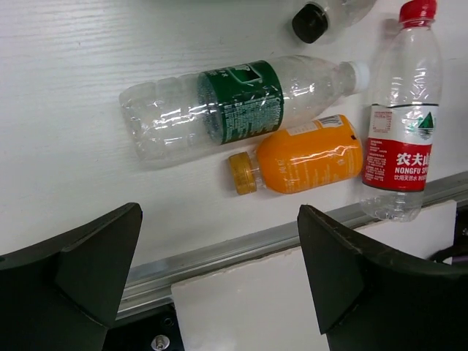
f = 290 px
Determine if the end effector, advanced 6.3 cm along its pointing direction, would still be short of the orange bottle.
(A) Yes
(B) No
=> (A) Yes
